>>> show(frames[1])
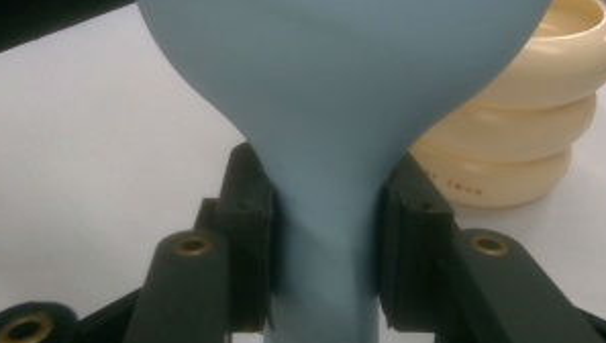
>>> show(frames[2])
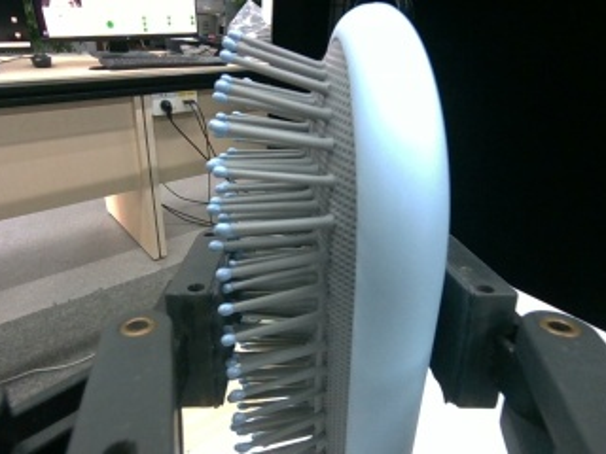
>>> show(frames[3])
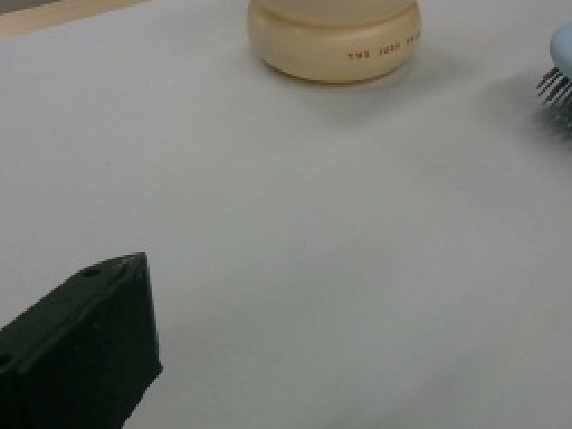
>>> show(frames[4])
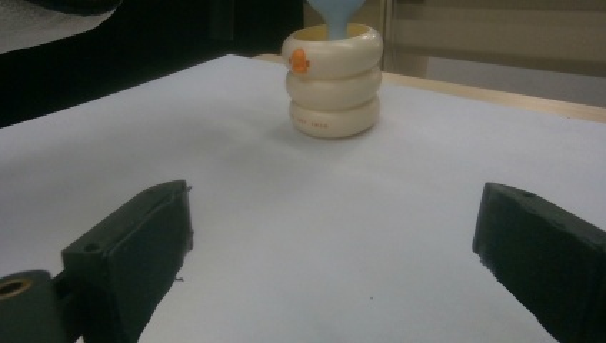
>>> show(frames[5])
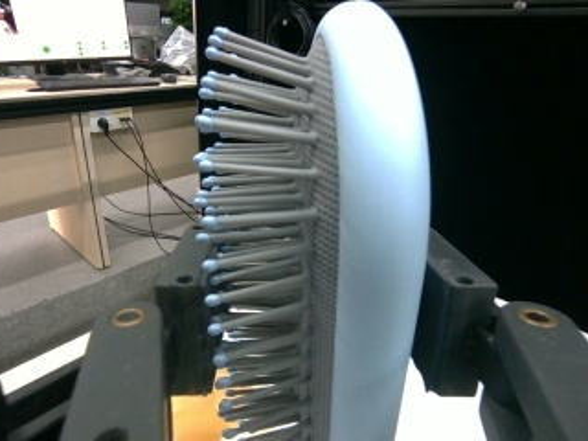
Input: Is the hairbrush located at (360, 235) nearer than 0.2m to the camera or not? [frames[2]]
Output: Yes.
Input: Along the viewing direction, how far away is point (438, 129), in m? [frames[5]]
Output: Close to 1.123m.
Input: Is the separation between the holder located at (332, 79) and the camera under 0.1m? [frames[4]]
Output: No.
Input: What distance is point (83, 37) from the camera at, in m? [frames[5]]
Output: Its depth is about 1.661m.
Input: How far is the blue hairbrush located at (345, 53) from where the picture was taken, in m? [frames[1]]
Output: 0.062m or so.
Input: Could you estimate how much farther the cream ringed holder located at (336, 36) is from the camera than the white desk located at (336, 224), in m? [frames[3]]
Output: Roughly 0.052m.
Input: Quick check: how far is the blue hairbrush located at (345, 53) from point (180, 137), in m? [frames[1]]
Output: I get 0.252m.
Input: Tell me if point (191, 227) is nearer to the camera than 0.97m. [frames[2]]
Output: No.
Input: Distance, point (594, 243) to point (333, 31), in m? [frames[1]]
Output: It comes to 0.234m.
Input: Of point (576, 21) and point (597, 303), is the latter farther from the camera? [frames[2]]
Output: Yes.
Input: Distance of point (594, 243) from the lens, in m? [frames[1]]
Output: Looks like 0.236m.
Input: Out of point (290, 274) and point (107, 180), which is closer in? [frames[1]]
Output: Point (290, 274), by the look of it.
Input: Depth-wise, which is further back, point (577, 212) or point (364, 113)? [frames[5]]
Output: Point (577, 212) is further away.
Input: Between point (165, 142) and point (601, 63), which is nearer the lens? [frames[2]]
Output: Pretty sure it's point (601, 63).
